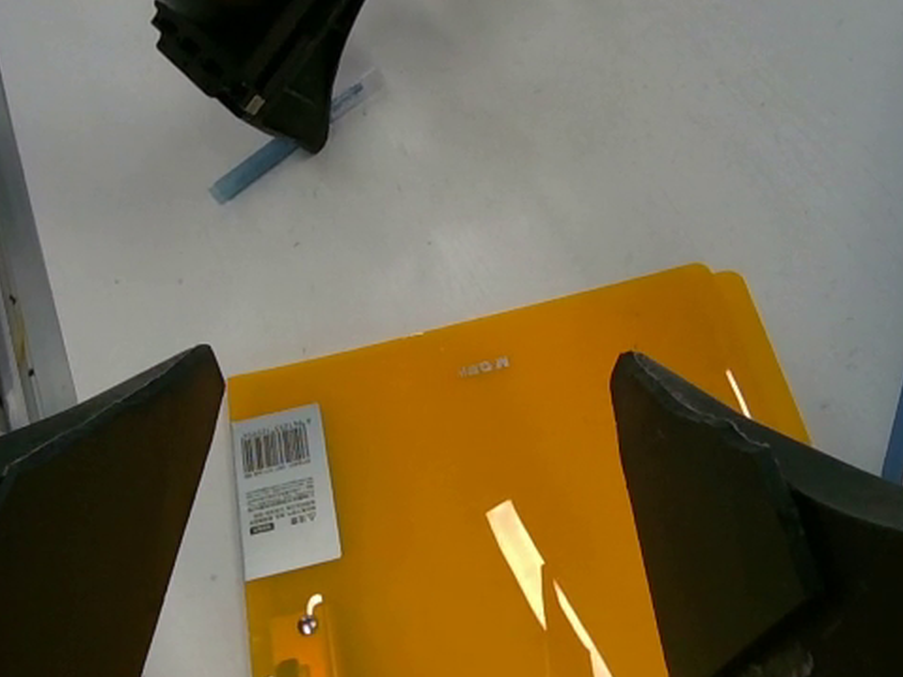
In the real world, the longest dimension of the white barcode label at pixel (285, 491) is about 6.9 cm.
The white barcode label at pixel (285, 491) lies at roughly 32.3 cm from the camera.
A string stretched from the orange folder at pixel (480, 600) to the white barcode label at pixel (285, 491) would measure 9.6 cm.
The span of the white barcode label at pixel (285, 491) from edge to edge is 4.0 cm.
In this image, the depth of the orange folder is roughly 29.8 cm.
